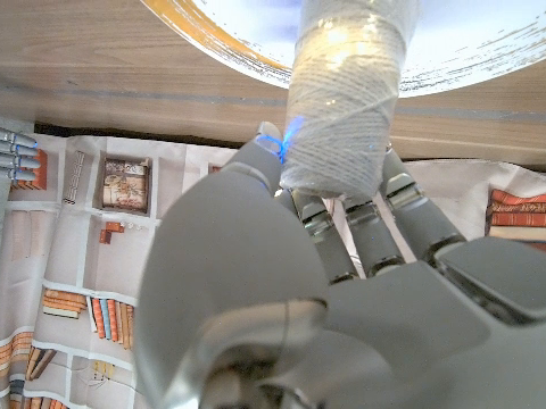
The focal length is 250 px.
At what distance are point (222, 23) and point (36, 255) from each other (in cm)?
88.9

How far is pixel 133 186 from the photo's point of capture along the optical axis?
659 millimetres

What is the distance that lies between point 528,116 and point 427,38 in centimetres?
17.3

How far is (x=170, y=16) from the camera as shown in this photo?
0.590 feet

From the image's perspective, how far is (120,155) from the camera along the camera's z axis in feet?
2.170

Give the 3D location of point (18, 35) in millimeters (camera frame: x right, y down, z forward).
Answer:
(-266, -162, 278)

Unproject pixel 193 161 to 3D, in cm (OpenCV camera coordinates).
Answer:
(-18.4, -9.0, 59.6)

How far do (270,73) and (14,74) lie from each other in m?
0.429

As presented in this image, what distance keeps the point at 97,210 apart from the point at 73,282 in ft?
0.630

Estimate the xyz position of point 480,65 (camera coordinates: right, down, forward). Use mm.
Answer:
(143, -87, 175)

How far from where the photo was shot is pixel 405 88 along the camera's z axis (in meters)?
0.215

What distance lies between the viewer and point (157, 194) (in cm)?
64.4

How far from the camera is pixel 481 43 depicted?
16.5 centimetres

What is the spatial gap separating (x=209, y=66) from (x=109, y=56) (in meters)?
0.115

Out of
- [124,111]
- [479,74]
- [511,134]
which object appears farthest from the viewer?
[124,111]

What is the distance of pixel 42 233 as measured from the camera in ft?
2.438

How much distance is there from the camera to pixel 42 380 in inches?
27.53

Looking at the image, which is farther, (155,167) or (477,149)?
(155,167)

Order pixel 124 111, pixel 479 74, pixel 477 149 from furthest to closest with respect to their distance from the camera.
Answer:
1. pixel 124 111
2. pixel 477 149
3. pixel 479 74

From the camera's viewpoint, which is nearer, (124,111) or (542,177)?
(542,177)

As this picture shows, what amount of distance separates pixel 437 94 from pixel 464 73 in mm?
63

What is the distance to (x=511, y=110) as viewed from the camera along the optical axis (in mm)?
245

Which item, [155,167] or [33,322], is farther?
[33,322]
